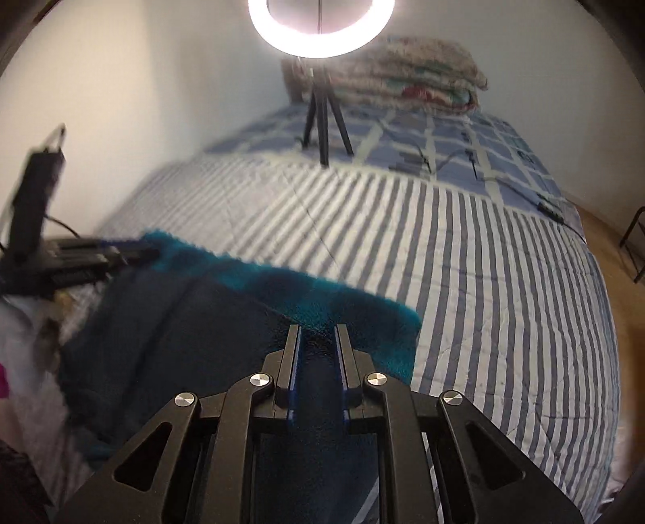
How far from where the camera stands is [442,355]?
0.642 ft

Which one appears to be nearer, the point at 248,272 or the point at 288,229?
the point at 248,272

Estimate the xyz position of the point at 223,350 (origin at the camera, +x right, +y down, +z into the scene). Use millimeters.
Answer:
(-53, 48, 131)

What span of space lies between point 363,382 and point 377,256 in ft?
0.719

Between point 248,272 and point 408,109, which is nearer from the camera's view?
point 248,272

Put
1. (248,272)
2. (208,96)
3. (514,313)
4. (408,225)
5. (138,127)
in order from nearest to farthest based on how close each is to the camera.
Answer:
(248,272) < (514,313) < (408,225) < (138,127) < (208,96)

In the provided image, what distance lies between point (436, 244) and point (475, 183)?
0.247 metres

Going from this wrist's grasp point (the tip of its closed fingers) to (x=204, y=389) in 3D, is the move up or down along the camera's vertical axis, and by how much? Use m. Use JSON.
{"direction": "down", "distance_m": 0.032}

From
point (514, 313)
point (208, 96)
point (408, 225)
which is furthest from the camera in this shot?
point (208, 96)

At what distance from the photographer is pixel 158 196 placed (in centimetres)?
42.8

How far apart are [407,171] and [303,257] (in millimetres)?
294

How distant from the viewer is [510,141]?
0.641 metres

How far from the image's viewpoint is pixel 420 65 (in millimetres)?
618

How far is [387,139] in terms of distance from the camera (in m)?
0.548

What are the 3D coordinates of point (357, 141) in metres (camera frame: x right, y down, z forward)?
(0.101, -0.302, 0.539)

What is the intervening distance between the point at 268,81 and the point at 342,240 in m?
0.870

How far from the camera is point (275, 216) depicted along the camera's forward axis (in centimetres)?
34.3

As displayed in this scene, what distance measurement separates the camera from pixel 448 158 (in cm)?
48.0

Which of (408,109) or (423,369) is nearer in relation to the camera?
(423,369)

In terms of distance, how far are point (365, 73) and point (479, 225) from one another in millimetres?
796

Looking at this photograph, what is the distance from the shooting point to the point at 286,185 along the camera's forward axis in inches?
15.57

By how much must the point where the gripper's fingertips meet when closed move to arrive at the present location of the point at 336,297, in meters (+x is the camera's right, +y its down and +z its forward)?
(0.011, -0.018, 0.021)

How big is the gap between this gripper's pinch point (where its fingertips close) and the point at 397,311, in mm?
50

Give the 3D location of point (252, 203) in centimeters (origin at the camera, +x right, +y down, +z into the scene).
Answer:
(-9.7, -9.8, 36.7)

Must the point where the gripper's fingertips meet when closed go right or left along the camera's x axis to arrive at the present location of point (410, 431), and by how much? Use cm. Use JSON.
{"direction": "right", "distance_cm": 2.4}

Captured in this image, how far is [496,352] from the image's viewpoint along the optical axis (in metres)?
0.184

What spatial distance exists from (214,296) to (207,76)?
758mm
